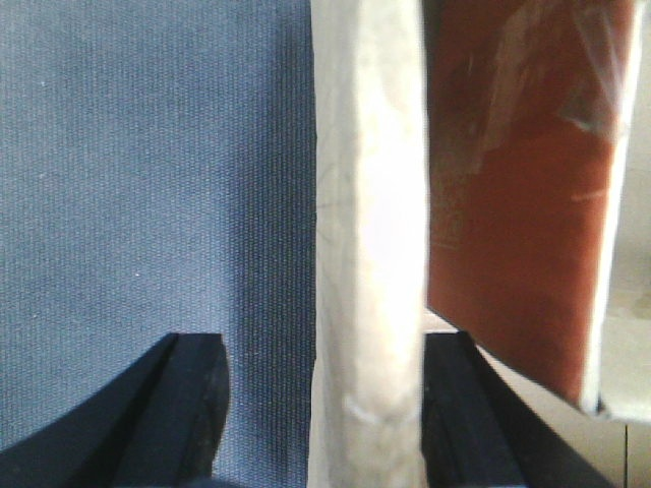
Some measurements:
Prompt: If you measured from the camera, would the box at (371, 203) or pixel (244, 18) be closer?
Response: The box at (371, 203).

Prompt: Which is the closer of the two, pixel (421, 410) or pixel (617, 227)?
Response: Pixel (421, 410).

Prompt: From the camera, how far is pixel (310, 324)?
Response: 24.0 cm.

